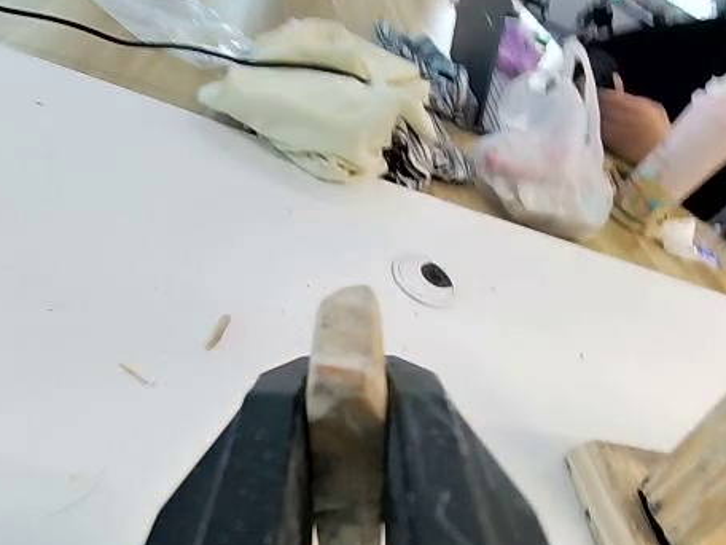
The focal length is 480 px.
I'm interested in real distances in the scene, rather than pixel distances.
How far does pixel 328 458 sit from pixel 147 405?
7.06 inches

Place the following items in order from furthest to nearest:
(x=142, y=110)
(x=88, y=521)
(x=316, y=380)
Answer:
(x=142, y=110), (x=88, y=521), (x=316, y=380)

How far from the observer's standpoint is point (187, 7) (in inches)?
21.47

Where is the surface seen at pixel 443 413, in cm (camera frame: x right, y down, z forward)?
(1.2, 2.1, 7.1)

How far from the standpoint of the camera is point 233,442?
6.6 cm

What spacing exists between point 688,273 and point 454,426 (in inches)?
27.74

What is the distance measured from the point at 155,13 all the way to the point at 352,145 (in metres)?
0.267

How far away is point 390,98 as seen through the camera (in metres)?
0.435

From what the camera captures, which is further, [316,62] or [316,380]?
[316,62]

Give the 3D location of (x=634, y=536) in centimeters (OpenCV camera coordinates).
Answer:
(14.2, 13.8, 24.9)

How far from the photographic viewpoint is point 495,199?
1.873 feet

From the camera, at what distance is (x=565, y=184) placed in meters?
0.547

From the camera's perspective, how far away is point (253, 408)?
2.82 inches

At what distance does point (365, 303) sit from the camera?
0.087 m

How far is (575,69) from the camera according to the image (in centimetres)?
57.7

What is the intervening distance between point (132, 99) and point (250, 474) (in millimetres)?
399

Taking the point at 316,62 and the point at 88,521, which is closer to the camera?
the point at 88,521

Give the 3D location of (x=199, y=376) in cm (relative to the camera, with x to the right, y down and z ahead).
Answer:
(-8.5, 5.4, 24.1)

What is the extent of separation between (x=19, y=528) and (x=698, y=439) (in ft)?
0.985

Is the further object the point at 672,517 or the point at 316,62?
the point at 316,62

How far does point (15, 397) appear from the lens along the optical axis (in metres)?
0.196

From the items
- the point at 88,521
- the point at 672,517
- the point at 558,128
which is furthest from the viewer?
the point at 558,128

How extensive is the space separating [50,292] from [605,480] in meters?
0.318
